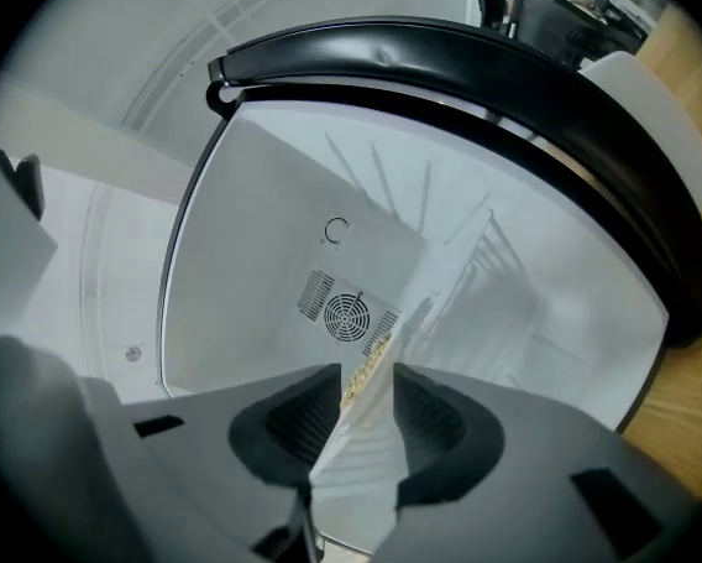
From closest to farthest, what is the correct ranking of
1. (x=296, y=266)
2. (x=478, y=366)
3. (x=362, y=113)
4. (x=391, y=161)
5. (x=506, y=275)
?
(x=362, y=113), (x=391, y=161), (x=506, y=275), (x=478, y=366), (x=296, y=266)

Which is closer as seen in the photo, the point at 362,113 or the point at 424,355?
the point at 362,113

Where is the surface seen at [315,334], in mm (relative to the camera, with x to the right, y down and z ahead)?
(-65, 97, 333)

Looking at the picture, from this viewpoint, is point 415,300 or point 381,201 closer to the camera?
point 381,201

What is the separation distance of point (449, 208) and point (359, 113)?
98 millimetres

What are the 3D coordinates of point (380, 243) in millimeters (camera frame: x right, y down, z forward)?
(46, -61, 290)

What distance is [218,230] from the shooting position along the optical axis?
0.598 feet

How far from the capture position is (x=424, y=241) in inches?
10.31

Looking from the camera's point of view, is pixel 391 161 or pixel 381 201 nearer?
pixel 391 161

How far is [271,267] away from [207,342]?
14.8cm

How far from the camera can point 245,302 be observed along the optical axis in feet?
0.882

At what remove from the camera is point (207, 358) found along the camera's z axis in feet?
0.782

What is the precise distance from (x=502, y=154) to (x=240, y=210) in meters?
0.240

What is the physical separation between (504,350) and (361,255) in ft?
0.887

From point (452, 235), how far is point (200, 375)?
39.9cm

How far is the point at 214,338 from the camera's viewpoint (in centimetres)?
24.1

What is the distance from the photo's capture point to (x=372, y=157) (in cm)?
12.1

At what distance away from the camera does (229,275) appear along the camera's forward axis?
0.222 meters

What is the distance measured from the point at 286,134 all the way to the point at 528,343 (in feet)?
1.259

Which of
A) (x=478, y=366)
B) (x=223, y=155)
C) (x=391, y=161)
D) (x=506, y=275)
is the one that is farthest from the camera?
(x=478, y=366)

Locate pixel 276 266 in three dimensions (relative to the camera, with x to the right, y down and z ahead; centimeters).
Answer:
(-12.2, -2.4, 29.4)

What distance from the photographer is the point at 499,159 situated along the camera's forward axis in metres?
0.066

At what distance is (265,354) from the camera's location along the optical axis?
34.9 cm
